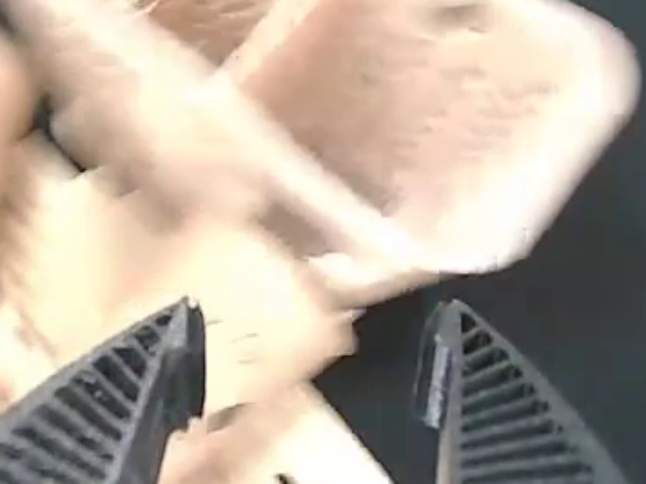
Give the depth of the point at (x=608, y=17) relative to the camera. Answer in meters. About 0.367 meters from the camera.
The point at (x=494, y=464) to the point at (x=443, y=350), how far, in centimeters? Roughly 2.5 centimeters in a straight line.
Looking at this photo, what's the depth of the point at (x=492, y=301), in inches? Estimated at 13.5 inches.
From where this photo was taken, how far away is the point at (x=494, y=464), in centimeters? Somewhere near 9.7 centimeters.
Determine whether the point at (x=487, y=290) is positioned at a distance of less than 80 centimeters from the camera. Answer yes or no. yes
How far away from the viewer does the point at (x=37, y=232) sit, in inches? It's roughly 12.3 inches from the lens.
